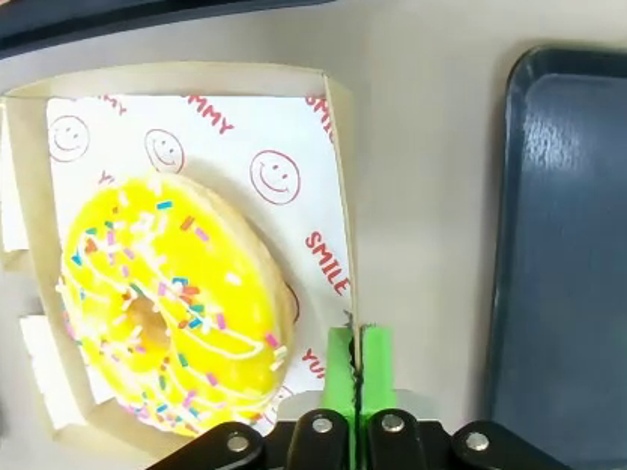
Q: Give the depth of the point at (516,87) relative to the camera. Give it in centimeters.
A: around 32.2 centimeters
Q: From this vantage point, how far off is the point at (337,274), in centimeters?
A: around 15.4 centimeters
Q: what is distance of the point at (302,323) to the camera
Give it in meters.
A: around 0.164 meters
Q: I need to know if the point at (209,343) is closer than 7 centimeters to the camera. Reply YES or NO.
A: NO
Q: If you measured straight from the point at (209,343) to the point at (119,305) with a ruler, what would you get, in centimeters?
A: around 3.3 centimeters
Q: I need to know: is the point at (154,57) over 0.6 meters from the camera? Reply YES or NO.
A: NO
